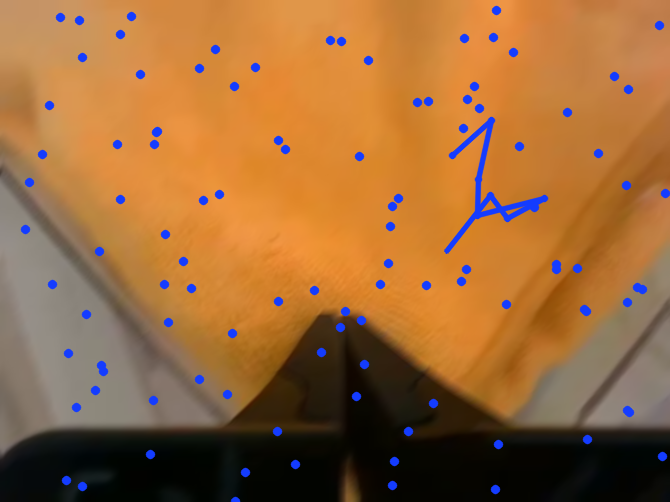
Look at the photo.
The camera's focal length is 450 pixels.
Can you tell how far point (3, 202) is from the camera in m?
0.237 m.
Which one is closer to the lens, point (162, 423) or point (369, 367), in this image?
Point (369, 367).
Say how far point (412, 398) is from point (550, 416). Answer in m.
0.134 m.
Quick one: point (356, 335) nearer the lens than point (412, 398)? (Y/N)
N.
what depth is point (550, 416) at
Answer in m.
0.173 m.
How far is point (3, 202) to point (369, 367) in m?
0.252 m.
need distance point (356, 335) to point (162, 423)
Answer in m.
0.136 m.
